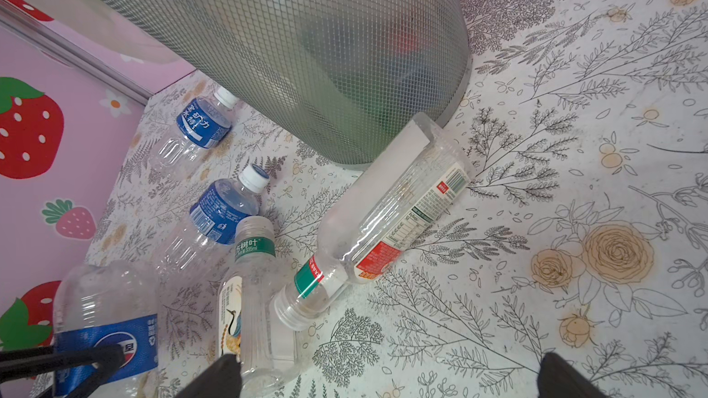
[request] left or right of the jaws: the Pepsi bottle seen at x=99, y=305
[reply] It's left for the Pepsi bottle seen at x=99, y=305.
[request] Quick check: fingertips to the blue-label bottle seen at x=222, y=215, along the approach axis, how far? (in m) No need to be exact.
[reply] Something like 0.25 metres.
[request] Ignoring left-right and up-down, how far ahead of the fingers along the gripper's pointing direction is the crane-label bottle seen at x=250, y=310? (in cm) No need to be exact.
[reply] 14 centimetres in the pointing direction.
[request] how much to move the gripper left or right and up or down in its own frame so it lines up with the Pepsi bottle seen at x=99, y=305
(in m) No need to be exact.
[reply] Aligning the claw with the Pepsi bottle seen at x=99, y=305 in the gripper's frame takes 0.23 metres to the left and 0.09 metres down.
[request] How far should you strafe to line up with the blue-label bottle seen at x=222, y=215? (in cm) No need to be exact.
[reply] It comes to 19 centimetres to the left.
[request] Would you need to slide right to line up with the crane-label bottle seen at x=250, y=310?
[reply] no
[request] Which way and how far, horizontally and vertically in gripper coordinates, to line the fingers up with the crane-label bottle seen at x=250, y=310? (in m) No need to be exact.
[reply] Move 0.12 metres to the left and 0.12 metres down.
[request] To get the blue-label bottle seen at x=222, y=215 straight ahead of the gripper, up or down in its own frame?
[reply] In the gripper's frame, pointing straight at the blue-label bottle seen at x=222, y=215 requires the gripper to move down.
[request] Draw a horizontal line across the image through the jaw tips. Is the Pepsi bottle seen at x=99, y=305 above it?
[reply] Yes.
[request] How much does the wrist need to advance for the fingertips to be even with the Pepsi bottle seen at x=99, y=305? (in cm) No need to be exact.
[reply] Around 12 centimetres to go.
